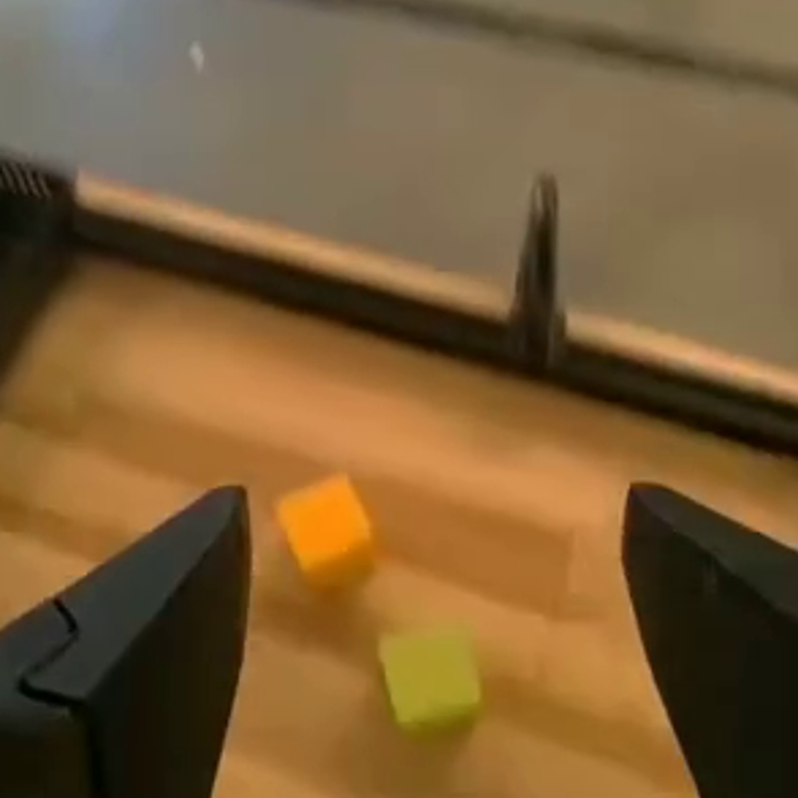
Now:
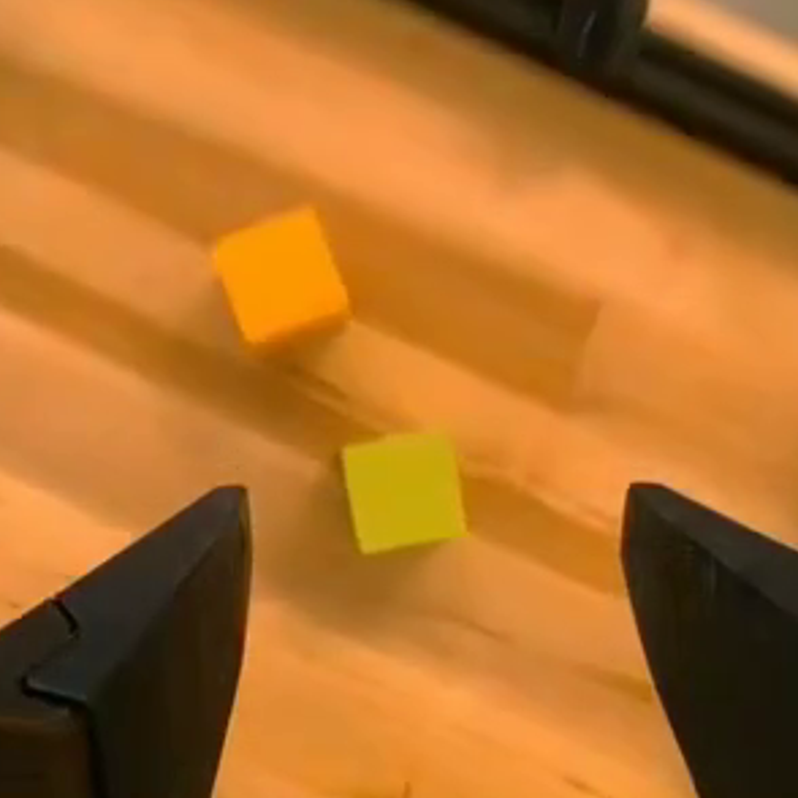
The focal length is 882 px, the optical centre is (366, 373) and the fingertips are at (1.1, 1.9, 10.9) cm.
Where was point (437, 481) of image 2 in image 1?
[457, 660]
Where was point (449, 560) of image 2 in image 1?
[480, 748]
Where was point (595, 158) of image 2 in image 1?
[553, 431]
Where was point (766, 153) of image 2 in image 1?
[676, 410]
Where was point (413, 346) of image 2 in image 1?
[433, 578]
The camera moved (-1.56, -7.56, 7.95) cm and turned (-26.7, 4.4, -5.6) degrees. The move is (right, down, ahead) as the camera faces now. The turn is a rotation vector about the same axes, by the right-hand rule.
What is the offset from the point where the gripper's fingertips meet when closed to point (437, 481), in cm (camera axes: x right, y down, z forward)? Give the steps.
Match in image 1: (457, 660)
Lens distortion: small
Corrected for the turn = (457, 660) rotated by (26.7, -4.4, 5.6) degrees = (378, 242)
Disparity in y = 242 - 481 = -239 px
Pixels from centre = 242 - 373 = -131 px
Depth = (focal length * move down - pixels from centre * move ahead) / disparity = (882 * (-7.56) - (-131) * 7.95) / (-239) = (-6667.92 - (-1041.45)) / (-239) = -5626.47 / (-239) = 23.5 cm
Right of the camera = (x - centre x) * depth / focal length = (437 - 366) * 23.5 / 882 = 1.9 cm
Down from the camera = (y - centre y) * depth / focal length = (481 - 373) * 23.5 / 882 = 2.9 cm
Offset = (right, down, depth) - fingertips = (1.9, 2.9, 23.5) - (1.1, 1.9, 10.9) = (0.8, 1.0, 12.6) cm
Would closing now pinch that exact spot? no
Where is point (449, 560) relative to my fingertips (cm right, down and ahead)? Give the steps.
Match in image 1: (480, 748)
Lens distortion: small
Corrected for the turn = (480, 748) rotated by (26.7, -4.4, 5.6) degrees = (390, 321)
Disparity in y = 321 - 560 = -239 px
Pixels from centre = 321 - 373 = -52 px
Depth = (focal length * move down - pixels from centre * move ahead) / disparity = (882 * (-7.56) - (-52) * 7.95) / (-239) = (-6667.92 - (-413.4)) / (-239) = -6254.52 / (-239) = 26.2 cm
Right of the camera = (x - centre x) * depth / focal length = (449 - 366) * 26.2 / 882 = 2.5 cm
Down from the camera = (y - centre y) * depth / focal length = (560 - 373) * 26.2 / 882 = 5.6 cm
Offset = (right, down, depth) - fingertips = (2.5, 5.6, 26.2) - (1.1, 1.9, 10.9) = (1.4, 3.7, 15.3) cm
Would closing now pinch that exact spot? no
